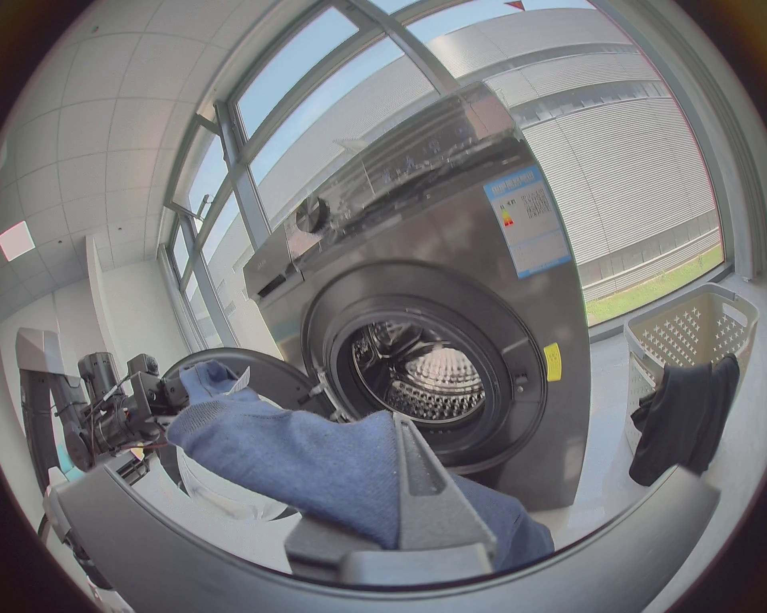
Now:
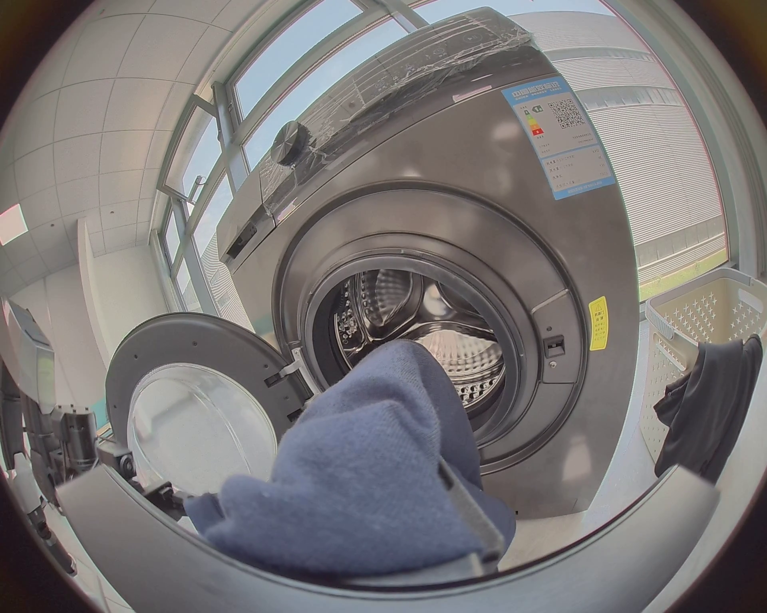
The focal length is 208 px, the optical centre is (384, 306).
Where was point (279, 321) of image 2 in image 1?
[306, 351]
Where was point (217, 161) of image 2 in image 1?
[224, 181]
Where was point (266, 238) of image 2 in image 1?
[295, 287]
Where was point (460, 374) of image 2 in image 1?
[460, 386]
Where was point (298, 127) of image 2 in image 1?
[318, 201]
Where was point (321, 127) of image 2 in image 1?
[339, 207]
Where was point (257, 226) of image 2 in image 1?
[286, 277]
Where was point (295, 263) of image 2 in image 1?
[321, 310]
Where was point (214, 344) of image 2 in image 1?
[255, 373]
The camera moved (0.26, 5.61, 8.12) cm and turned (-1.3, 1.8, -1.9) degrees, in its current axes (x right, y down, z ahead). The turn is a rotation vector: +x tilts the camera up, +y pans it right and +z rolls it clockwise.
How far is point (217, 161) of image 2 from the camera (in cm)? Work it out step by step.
Match in image 1: (224, 181)
Lens distortion: too large to triangulate
Depth by eye ≈ 129.5 cm
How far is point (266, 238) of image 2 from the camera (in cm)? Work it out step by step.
Match in image 1: (295, 287)
Lens distortion: too large to triangulate
Depth by eye ≈ 28.6 cm
